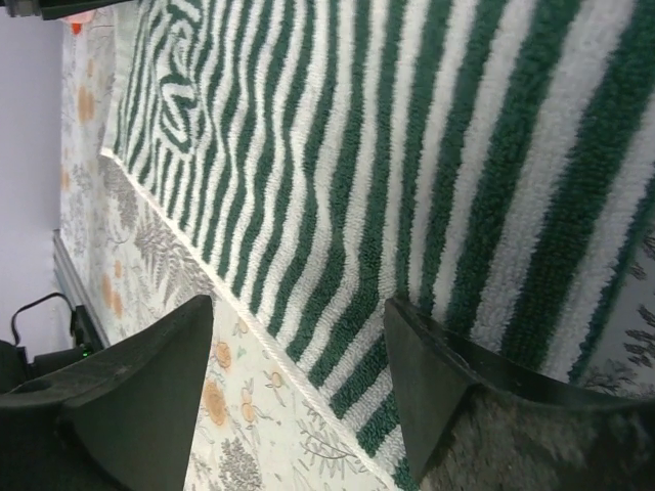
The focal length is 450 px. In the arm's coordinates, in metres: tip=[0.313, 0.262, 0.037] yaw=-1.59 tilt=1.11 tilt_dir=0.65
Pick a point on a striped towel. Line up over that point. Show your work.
Striped towel: at (421, 148)
Spot straight below the gripper: (347, 293)
Error right in the image ≈ 0.028 m
Error up in the image ≈ 0.051 m
Image right, in the arm's axes = (cos(yaw), sin(yaw)) = (cos(-1.59), sin(-1.59)) = (-0.019, -1.000)
Image up, in the arm's axes = (-sin(yaw), cos(yaw)) = (1.000, -0.019)
Move = error right * image right + error up * image up = 0.028 * (-0.019, -1.000) + 0.051 * (1.000, -0.019) = (0.050, -0.029) m
New position = tip + move = (0.313, 0.262) + (0.050, -0.029) = (0.363, 0.233) m
Length of the move = sqrt(0.050^2 + (-0.029)^2) = 0.058 m
Already lined up (within 0.02 m)? 0.058 >= 0.02, so no
